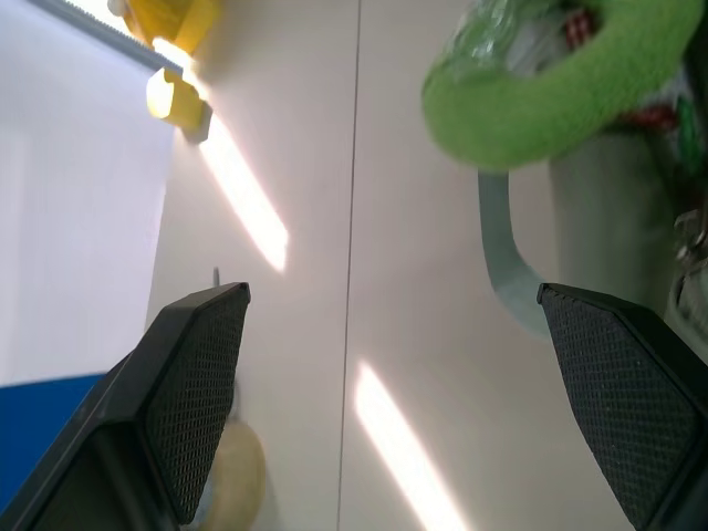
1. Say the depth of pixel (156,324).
2.8 in
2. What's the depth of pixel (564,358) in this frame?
3.6 in
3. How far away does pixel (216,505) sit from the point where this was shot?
15.3 in
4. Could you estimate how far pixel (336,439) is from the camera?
13.8 in
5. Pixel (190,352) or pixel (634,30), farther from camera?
pixel (634,30)
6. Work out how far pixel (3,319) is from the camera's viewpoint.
28.3 in
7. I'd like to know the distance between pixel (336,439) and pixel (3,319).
26.9 in
